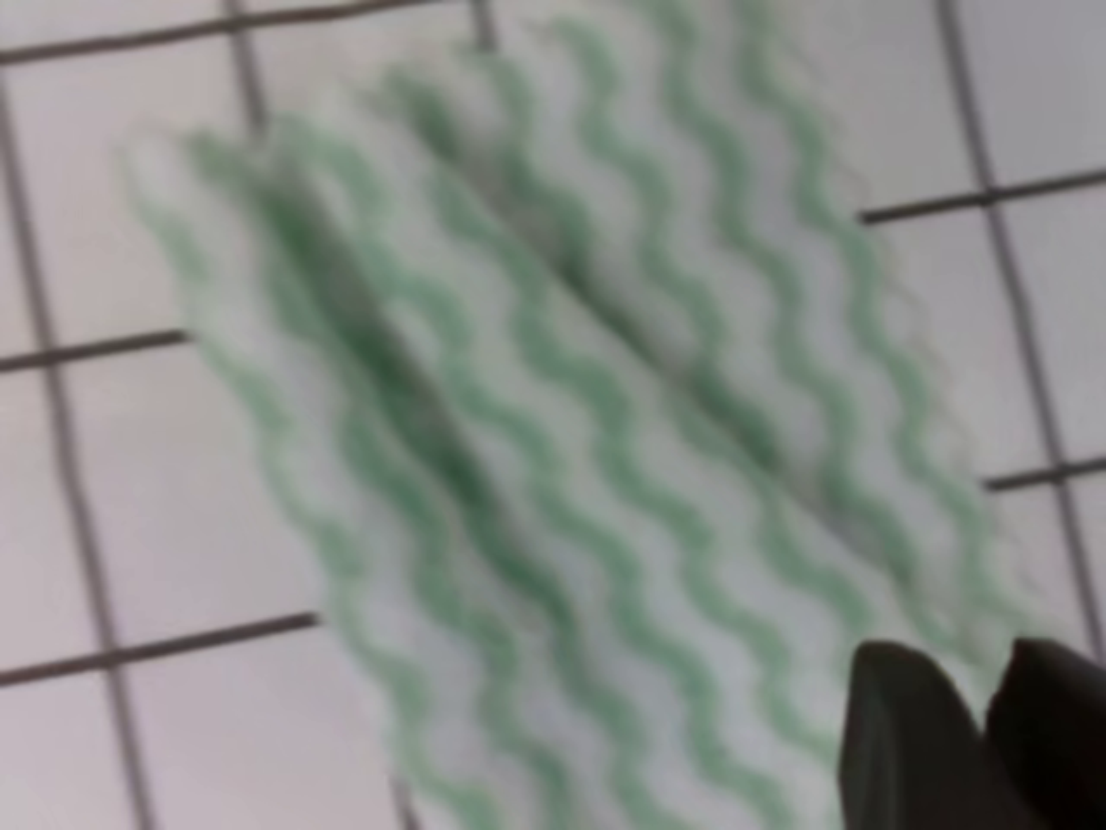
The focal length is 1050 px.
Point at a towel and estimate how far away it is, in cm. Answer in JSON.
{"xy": [571, 450], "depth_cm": 19.2}
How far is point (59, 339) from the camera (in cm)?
17.9
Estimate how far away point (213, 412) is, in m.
0.183
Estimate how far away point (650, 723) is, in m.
0.194
